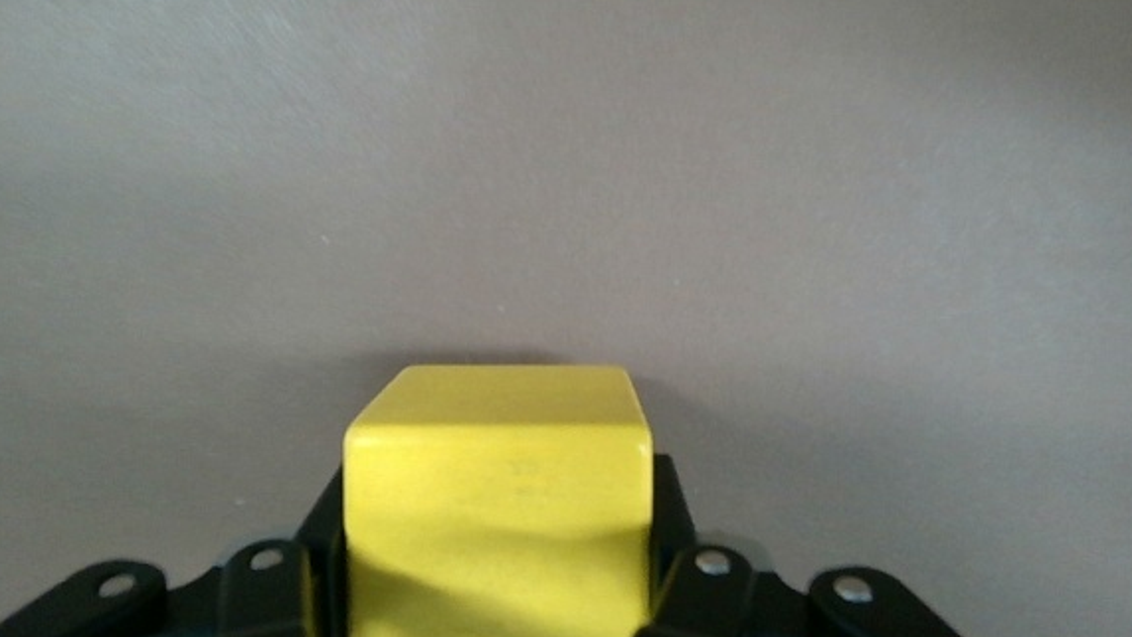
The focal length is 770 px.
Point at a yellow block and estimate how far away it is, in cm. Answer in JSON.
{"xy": [501, 481], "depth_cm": 13.1}
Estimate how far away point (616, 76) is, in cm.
18.9
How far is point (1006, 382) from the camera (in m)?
0.19
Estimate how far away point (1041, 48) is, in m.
0.19
